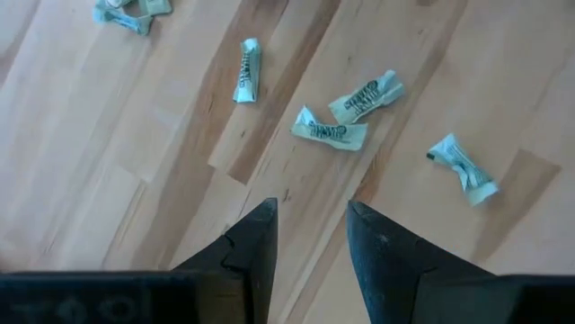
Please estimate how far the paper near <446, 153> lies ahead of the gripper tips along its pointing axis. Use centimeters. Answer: ~12.4 centimeters
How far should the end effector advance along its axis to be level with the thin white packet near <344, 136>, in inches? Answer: ~5.6 inches
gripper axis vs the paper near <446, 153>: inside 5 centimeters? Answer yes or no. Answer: no
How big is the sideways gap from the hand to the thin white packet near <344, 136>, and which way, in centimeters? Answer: 3.6 centimeters right
